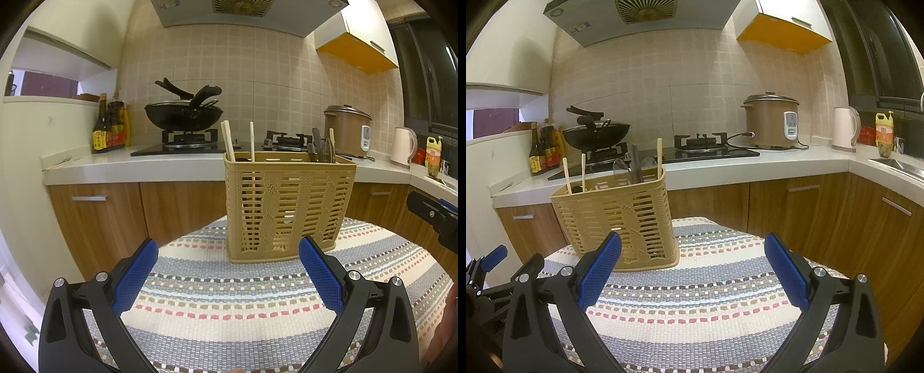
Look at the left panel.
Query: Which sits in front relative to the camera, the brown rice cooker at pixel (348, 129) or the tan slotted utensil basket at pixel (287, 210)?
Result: the tan slotted utensil basket
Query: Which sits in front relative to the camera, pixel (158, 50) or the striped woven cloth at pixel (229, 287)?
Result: the striped woven cloth at pixel (229, 287)
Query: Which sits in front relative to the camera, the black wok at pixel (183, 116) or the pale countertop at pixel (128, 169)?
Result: the pale countertop
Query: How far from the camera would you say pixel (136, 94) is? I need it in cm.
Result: approximately 80.1 centimeters
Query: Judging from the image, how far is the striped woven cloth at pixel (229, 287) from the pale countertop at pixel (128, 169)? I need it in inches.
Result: approximately 13.3 inches
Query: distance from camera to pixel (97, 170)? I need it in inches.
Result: approximately 14.1 inches
